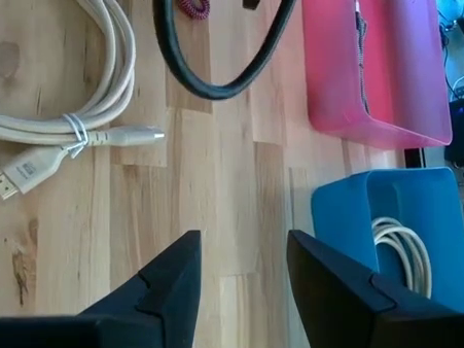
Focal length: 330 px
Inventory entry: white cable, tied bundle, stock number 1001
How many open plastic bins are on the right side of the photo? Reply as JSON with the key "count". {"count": 2}
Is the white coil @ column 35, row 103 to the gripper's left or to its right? Left
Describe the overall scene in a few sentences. A dark two-fingered gripper reaches over a light wooden surface. A bundled white cable lies on the left and a black loop hangs in at the top. On the right are a pink bin and a blue bin, the blue one holding a coiled pale cable.
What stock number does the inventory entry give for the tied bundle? Stock number 1001
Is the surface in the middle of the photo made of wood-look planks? Yes, it has light wood-look planks.
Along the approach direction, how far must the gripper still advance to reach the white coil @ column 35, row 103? Approx. 12.1 centimeters
